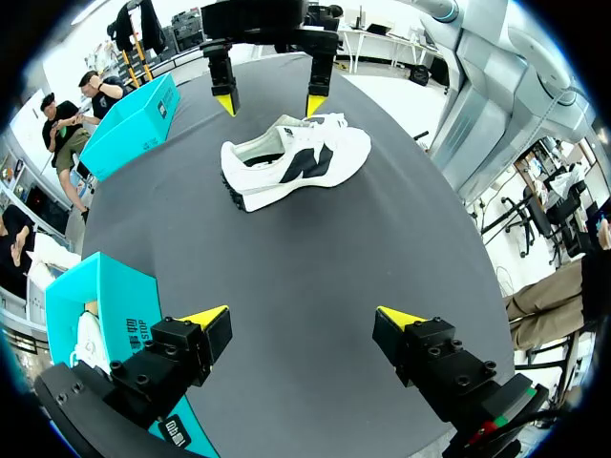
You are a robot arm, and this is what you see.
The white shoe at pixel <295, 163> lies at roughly 0.294 metres from the camera.
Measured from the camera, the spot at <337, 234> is 0.327 metres away.
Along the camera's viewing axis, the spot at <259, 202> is 0.332 metres out.
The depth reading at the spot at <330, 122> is 0.306 metres.
